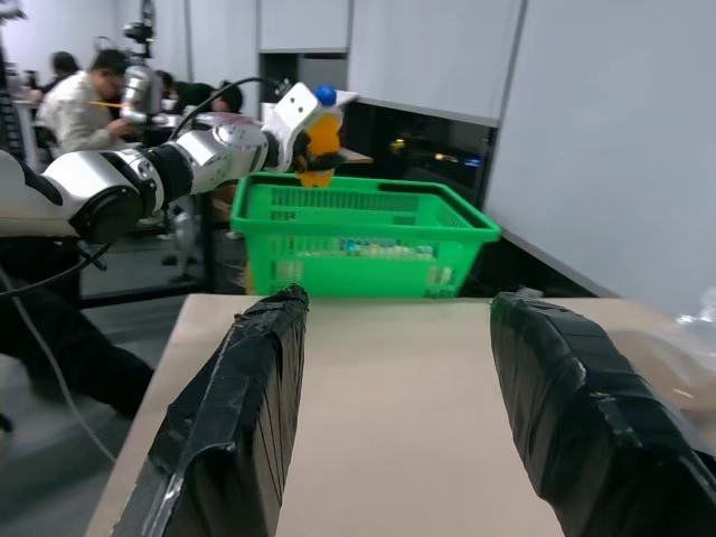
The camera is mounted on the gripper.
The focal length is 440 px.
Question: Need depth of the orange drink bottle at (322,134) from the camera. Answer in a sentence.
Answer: Measured from the camera, the orange drink bottle at (322,134) is 55.5cm away.

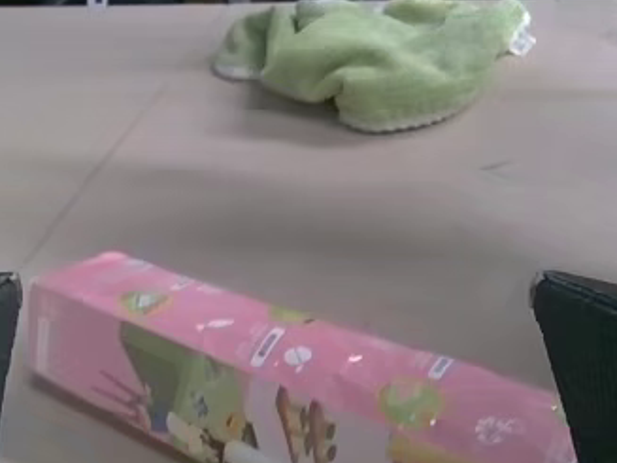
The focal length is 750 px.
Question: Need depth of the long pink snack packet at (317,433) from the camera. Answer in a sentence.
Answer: Measured from the camera, the long pink snack packet at (317,433) is 26.7cm away.

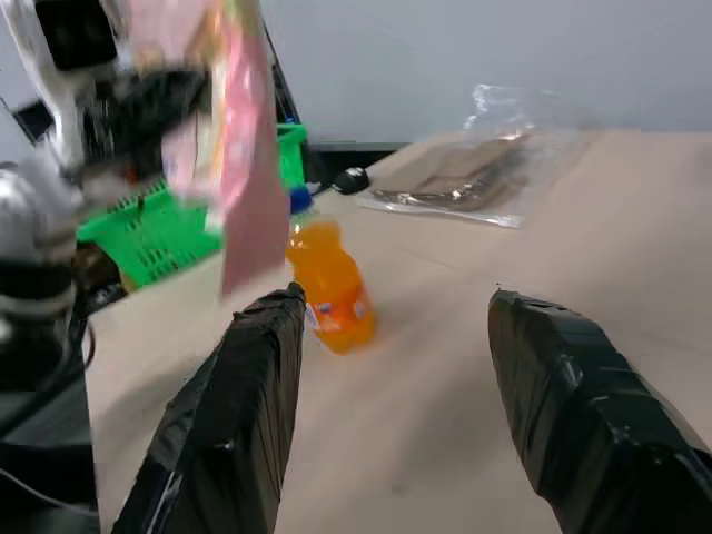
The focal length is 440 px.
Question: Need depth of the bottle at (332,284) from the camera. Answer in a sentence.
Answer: Measured from the camera, the bottle at (332,284) is 35.5cm away.

